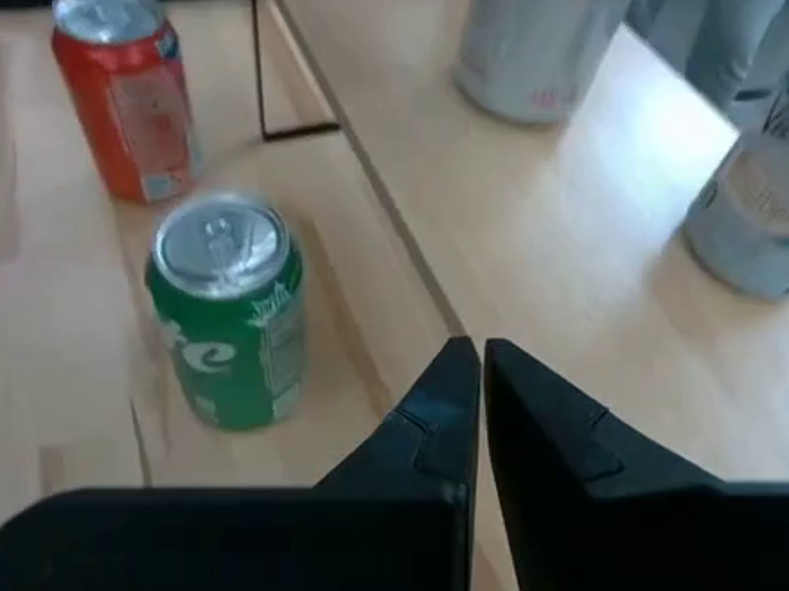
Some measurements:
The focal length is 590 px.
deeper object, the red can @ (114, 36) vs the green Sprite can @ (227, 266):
red can
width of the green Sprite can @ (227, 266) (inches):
2.3
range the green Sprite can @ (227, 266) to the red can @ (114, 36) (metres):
0.168
